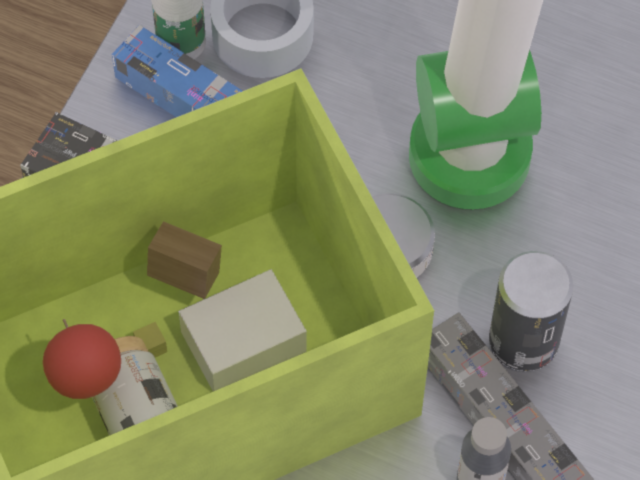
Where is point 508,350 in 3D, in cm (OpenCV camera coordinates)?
(17.2, 10.1, 195.5)

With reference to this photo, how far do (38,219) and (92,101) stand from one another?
0.273 metres

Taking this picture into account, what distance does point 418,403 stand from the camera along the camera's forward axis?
6.348ft

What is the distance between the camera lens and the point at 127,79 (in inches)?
83.28

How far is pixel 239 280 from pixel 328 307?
0.290ft

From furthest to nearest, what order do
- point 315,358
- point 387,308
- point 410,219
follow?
point 410,219 → point 387,308 → point 315,358

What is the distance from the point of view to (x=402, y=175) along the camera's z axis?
2.082 meters

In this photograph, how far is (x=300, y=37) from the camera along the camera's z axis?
2.100 metres

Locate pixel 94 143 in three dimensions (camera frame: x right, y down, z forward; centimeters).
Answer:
(-21.4, -9.2, 204.0)

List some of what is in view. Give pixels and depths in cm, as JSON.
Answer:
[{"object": "bottle", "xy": [485, 451], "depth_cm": 183.8}]

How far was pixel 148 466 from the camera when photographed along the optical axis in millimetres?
1777

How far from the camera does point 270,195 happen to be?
203.0cm

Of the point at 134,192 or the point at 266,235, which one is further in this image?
the point at 266,235

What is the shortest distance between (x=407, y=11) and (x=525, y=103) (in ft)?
0.863

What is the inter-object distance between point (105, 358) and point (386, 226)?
0.272 meters

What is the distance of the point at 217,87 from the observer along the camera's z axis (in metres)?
2.075

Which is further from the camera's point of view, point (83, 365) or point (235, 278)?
point (235, 278)

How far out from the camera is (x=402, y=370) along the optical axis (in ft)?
6.070
